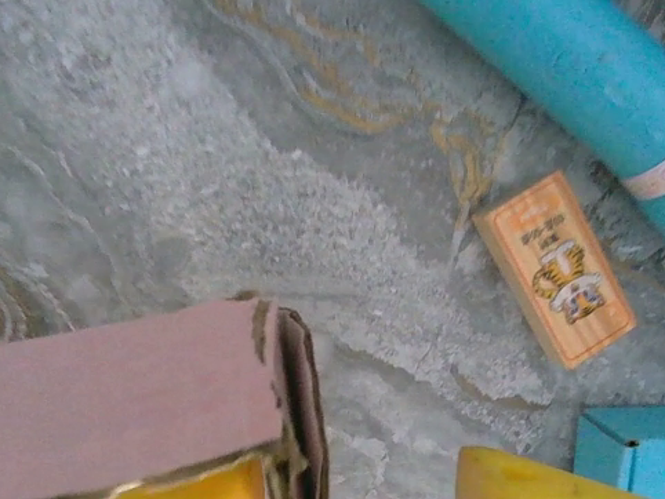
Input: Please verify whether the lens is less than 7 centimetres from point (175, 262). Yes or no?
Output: no
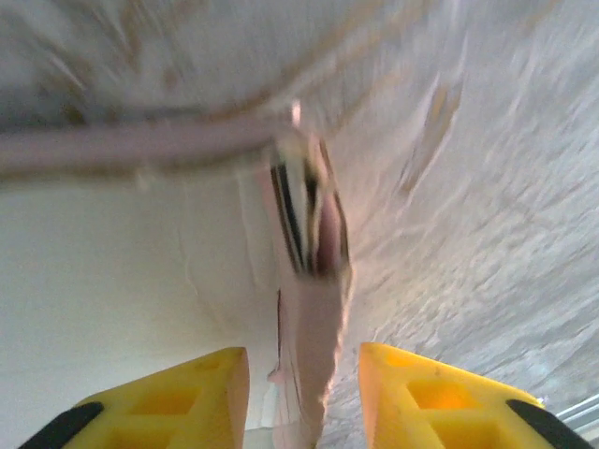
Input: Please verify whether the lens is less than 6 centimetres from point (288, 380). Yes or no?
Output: no
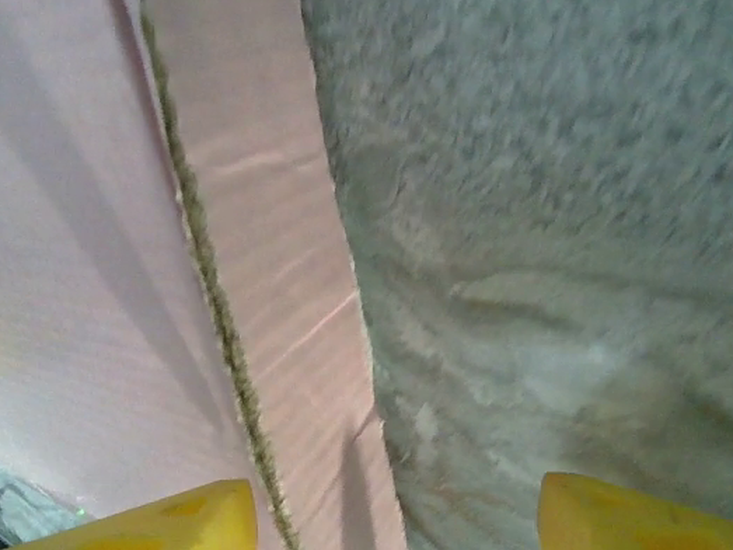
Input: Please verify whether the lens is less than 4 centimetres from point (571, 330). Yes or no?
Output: no
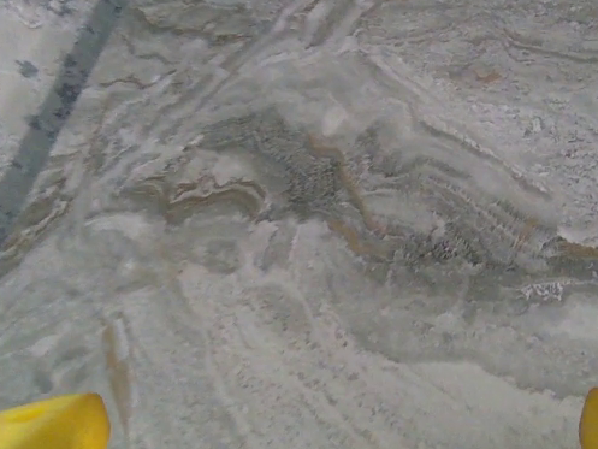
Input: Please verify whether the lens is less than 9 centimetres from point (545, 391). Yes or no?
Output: no
